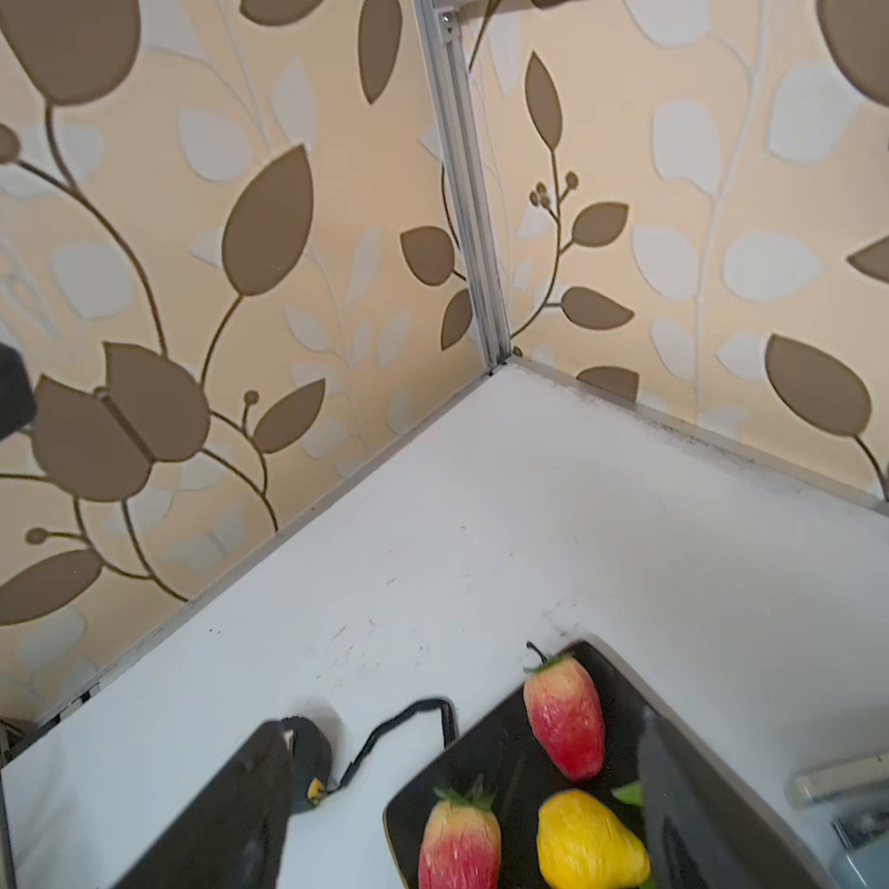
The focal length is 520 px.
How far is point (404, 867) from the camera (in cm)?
34.8
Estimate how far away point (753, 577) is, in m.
0.461
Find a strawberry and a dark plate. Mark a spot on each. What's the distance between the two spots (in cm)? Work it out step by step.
Strawberry: pixel (564, 710), depth ≈ 36.4 cm
Dark plate: pixel (497, 752), depth ≈ 39.0 cm
Difference across the image ≈ 6.2 cm
Depth difference = 39.0 - 36.4 = 2.6 cm
Distance = sqrt(difference across the image^2 + depth difference^2) = sqrt(6.2^2 + 2.6^2) = 6.7 cm
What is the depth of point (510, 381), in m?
0.744
